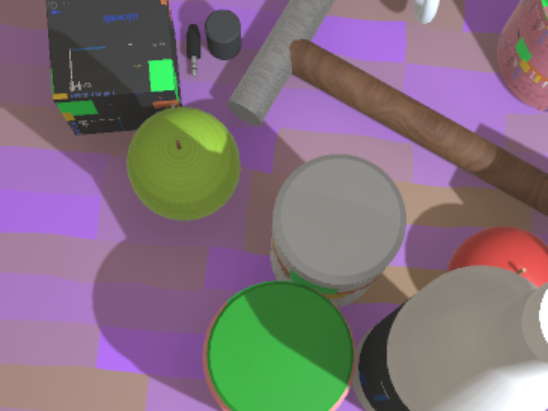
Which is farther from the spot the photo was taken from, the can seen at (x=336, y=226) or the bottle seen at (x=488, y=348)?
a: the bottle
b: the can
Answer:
b: the can
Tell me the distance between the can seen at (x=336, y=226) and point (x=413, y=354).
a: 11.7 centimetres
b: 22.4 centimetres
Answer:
a: 11.7 centimetres
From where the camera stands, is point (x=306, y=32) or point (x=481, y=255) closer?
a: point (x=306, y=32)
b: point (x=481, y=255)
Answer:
b: point (x=481, y=255)
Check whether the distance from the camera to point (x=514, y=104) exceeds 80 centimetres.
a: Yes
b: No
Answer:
b: No
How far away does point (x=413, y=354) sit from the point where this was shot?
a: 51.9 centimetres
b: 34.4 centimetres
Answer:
b: 34.4 centimetres
